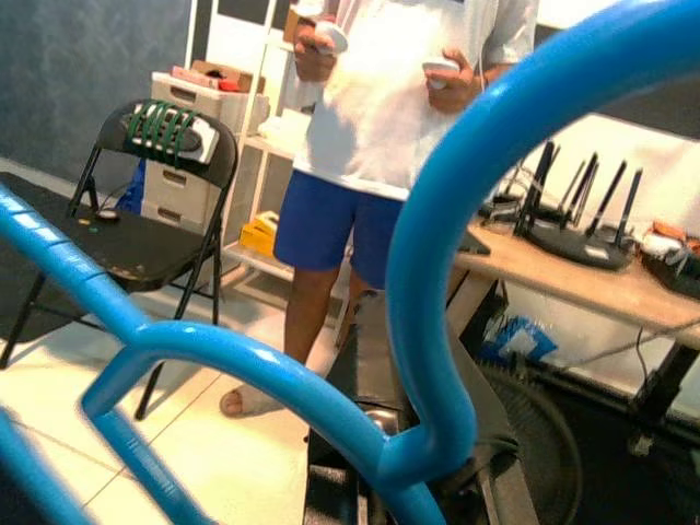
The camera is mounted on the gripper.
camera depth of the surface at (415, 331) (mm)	69
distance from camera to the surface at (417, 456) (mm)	57
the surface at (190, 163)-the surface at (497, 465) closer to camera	surface at (497, 465)
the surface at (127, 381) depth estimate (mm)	92
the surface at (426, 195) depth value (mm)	69
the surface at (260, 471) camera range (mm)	1045
